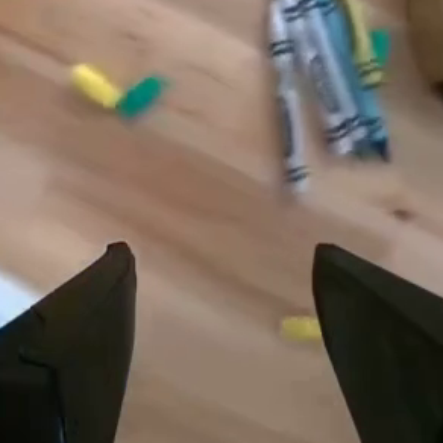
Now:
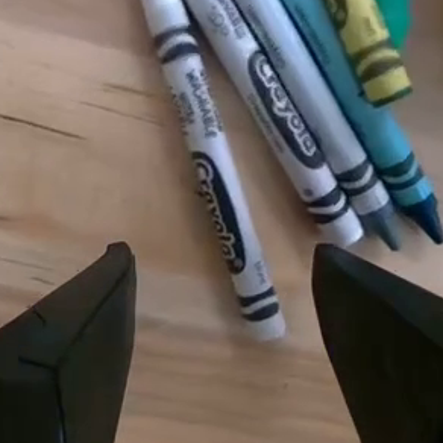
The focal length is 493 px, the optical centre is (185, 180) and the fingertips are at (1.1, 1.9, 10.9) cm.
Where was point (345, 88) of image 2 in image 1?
[351, 79]
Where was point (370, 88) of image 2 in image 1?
[363, 80]
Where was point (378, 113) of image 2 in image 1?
[364, 93]
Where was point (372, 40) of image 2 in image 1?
[367, 60]
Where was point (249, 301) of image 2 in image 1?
[291, 171]
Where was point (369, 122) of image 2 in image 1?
[360, 96]
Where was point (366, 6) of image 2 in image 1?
[366, 45]
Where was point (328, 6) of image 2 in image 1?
[350, 43]
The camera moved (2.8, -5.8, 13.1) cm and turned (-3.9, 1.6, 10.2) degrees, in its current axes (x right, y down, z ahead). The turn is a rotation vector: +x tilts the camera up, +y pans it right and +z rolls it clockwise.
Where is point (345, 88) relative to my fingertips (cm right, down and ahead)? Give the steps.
Match in image 1: (351, 79)
Lens distortion: small
Without the rotation = (351, 79) rotated by (3.9, -1.6, -10.2) degrees = (315, 18)
Parallax in y = 18 − 88 = -70 px
Pixels from centre = 18 − 180 = -162 px
Depth = (focal length × move down − pixels from centre × move ahead) ÷ parallax = (493 × (-5.8) − (-162) × 13.1) ÷ (-70) = (-2859.4 − (-2122.2)) ÷ (-70) = -737.2 ÷ (-70) = 10.5 cm
Right of the camera = (x − centre x) × depth ÷ focal length = (345 − 185) × 10.5 ÷ 493 = 3.4 cm
Down from the camera = (y − centre y) × depth ÷ focal length = (88 − 180) × 10.5 ÷ 493 = -2.0 cm
From the fingertips = (right, down, depth) − fingertips = (3.4, -2.0, 10.5) − (1.1, 1.9, 10.9) = (2.3, -3.9, -0.4) cm
Between the fingers? no
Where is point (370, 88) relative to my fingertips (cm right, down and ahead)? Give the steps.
Match in image 1: (363, 80)
Lens distortion: small
Without the rotation = (363, 80) rotated by (3.9, -1.6, -10.2) degrees = (327, 17)
Parallax in y = 17 − 88 = -71 px
Pixels from centre = 17 − 180 = -163 px
Depth = (focal length × move down − pixels from centre × move ahead) ÷ parallax = (493 × (-5.8) − (-163) × 13.1) ÷ (-71) = (-2859.4 − (-2135.3)) ÷ (-71) = -724.1 ÷ (-71) = 10.2 cm
Right of the camera = (x − centre x) × depth ÷ focal length = (370 − 185) × 10.2 ÷ 493 = 3.8 cm
Down from the camera = (y − centre y) × depth ÷ focal length = (88 − 180) × 10.2 ÷ 493 = -1.9 cm
From the fingertips = (right, down, depth) − fingertips = (3.8, -1.9, 10.2) − (1.1, 1.9, 10.9) = (2.7, -3.8, -0.7) cm
Between the fingers? no
